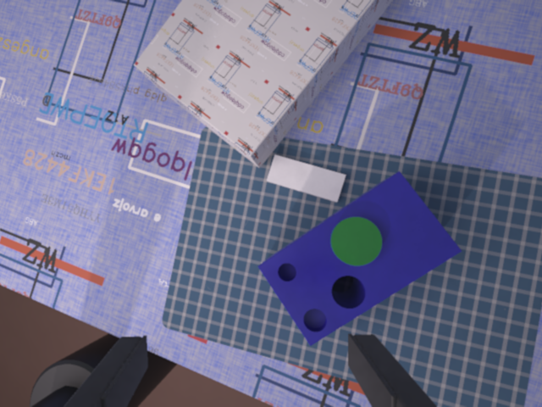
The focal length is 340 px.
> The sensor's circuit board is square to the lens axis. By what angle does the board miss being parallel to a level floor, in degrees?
approx. 7°
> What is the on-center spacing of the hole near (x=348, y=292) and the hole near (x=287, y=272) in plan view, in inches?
approx. 2in
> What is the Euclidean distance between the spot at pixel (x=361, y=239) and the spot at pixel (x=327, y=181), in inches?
approx. 3in
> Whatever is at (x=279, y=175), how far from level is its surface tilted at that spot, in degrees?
approx. 0°
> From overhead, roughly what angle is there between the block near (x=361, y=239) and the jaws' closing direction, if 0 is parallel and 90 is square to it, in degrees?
approx. 33°
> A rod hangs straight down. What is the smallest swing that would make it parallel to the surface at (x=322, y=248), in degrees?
approx. 90°
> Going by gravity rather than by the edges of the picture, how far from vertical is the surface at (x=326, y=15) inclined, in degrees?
approx. 90°
